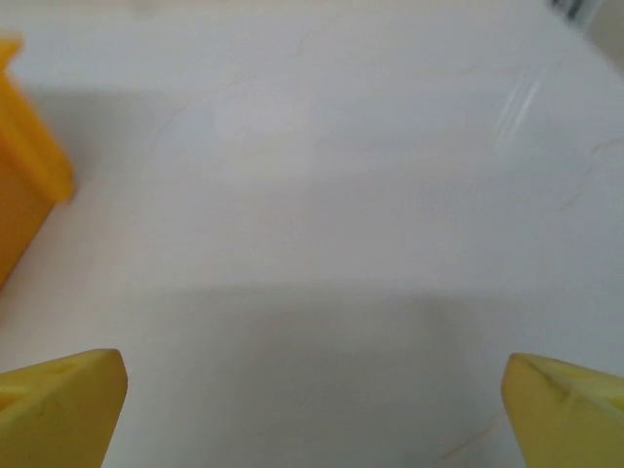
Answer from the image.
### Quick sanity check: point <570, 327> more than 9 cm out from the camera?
Yes

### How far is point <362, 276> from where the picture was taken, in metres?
0.185 m

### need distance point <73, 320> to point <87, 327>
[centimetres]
0.8 cm

